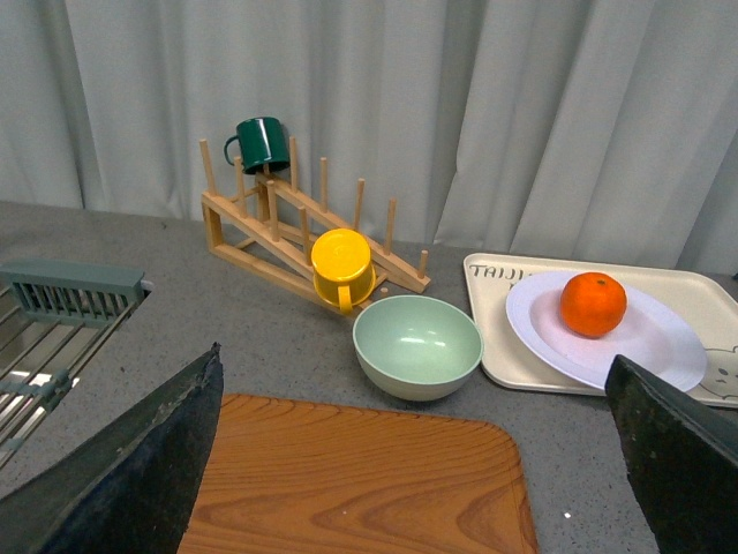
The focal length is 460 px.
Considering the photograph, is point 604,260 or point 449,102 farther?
point 604,260

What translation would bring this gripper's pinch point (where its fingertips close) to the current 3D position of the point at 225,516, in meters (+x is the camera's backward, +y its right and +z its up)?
(-0.260, -0.124, -0.165)

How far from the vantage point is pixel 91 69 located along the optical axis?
66.8cm

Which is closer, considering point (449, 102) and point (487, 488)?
point (487, 488)

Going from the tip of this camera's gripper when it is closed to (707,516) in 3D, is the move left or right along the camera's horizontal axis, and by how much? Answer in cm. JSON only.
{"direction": "right", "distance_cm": 4.4}

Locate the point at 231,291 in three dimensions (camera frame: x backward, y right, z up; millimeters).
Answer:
(-635, -190, -10)

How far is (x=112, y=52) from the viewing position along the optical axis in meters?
0.657

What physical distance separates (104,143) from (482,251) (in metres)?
0.639

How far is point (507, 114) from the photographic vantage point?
636 millimetres

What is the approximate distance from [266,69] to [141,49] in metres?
0.185

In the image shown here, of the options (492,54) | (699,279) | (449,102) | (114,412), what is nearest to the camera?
(114,412)

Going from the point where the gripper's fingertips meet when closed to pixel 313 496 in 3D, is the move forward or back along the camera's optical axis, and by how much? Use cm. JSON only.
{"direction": "forward", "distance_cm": 27.7}

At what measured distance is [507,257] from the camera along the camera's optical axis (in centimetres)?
72.8

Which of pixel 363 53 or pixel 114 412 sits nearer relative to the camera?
pixel 114 412

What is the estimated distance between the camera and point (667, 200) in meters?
0.673

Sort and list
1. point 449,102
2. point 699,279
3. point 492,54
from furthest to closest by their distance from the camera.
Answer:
point 699,279 → point 449,102 → point 492,54

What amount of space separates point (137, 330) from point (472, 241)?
0.512m

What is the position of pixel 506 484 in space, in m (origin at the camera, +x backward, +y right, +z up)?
(-0.399, 0.120, -0.174)

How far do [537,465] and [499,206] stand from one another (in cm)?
42.3

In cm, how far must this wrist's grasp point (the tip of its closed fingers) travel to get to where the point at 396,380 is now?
34.2

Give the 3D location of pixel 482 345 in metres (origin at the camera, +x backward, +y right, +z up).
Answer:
(-0.475, 0.118, -0.064)

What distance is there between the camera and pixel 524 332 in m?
0.557

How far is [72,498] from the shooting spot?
0.197ft

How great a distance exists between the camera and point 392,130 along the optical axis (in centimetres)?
66.5

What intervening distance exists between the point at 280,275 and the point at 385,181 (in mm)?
217

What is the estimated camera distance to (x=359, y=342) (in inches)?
19.22

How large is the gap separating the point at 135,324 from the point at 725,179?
0.851 metres
